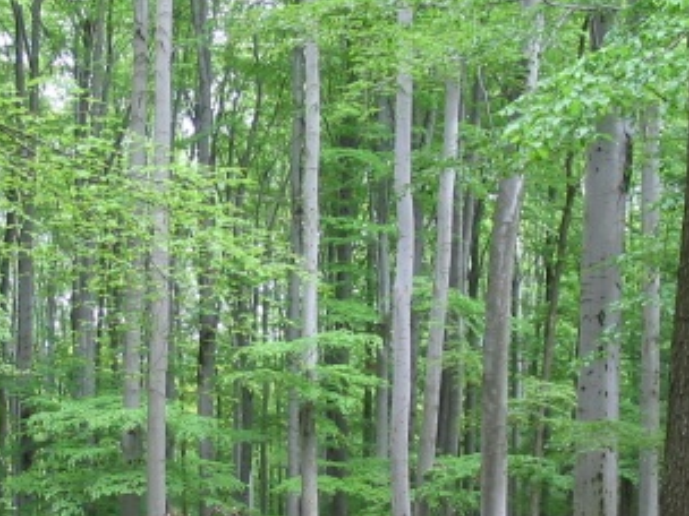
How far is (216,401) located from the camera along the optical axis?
101ft

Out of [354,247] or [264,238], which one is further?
[354,247]

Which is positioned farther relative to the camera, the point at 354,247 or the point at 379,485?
the point at 354,247

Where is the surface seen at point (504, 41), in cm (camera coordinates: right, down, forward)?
(161, -220, 1164)

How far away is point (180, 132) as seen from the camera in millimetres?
29731

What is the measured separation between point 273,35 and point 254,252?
8261 mm

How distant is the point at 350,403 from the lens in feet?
61.3

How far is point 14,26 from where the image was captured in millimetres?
25516

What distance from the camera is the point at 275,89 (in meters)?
27.2

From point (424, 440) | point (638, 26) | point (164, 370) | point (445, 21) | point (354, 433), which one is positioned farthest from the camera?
point (354, 433)

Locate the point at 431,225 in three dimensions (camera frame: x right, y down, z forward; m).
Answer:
(2.25, -0.83, 29.17)

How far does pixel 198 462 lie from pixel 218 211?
13.5m

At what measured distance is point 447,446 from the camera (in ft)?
89.4

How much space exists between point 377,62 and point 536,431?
565 inches

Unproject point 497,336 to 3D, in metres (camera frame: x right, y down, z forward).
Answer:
(2.35, 1.23, 17.11)

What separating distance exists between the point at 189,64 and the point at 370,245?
6.73 m

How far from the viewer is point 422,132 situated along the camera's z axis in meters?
24.7

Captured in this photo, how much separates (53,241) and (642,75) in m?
5.46

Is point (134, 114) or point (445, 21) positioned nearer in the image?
point (445, 21)

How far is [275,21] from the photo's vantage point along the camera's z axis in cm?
1401

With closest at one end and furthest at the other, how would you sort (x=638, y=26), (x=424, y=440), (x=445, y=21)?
(x=638, y=26) < (x=445, y=21) < (x=424, y=440)

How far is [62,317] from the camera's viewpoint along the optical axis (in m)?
32.6

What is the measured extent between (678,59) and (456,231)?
20283 mm
